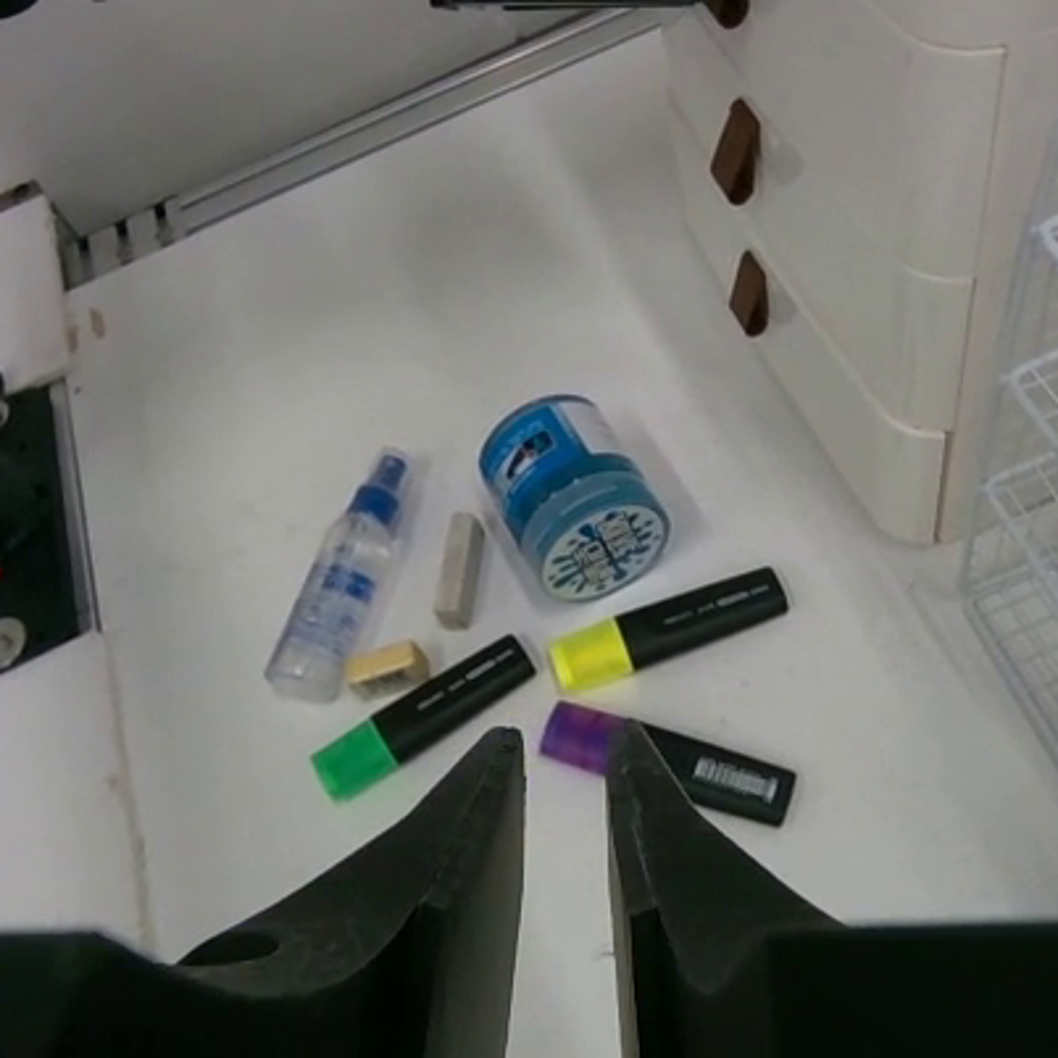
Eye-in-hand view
How long is the bottle, measured along its longest visible side (centimetres)? -> 13.3 cm
Let's figure out how wide the bottle is. I need it in centimetres. -> 3.1 cm
I need to know which is nearer the camera, the top brown handle at (735, 164) or the bottle. -> the top brown handle
